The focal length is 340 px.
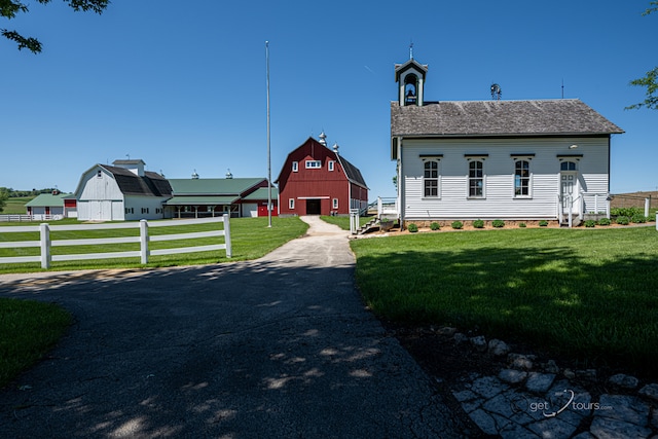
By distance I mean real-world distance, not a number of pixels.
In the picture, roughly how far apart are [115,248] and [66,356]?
46.8 ft

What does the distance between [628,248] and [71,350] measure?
37.1 feet

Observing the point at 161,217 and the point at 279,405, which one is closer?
the point at 279,405

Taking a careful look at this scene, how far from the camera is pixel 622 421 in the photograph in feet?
7.35

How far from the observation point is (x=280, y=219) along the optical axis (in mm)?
34312

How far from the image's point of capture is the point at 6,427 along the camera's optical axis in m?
2.43

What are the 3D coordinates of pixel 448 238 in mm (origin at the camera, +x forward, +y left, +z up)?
(14117, -4959, -766)

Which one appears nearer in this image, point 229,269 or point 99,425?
point 99,425

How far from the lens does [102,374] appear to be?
3207 millimetres

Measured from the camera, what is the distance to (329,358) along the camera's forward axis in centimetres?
337

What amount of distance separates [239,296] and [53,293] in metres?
3.62

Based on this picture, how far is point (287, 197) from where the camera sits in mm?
39312

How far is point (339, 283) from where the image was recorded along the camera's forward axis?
6672mm

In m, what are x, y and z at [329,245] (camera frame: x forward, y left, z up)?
(13.63, -0.02, -1.03)

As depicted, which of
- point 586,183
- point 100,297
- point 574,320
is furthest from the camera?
point 586,183

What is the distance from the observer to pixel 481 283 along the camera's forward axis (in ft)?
18.5

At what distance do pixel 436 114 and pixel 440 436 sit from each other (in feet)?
64.9

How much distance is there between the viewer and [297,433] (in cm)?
230

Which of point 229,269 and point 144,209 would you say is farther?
point 144,209

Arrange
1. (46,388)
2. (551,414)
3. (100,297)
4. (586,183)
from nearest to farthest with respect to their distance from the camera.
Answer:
(551,414)
(46,388)
(100,297)
(586,183)

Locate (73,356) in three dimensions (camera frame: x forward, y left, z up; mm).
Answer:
(3641, 2728, -1460)

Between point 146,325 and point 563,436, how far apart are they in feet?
15.0

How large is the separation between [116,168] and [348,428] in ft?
183
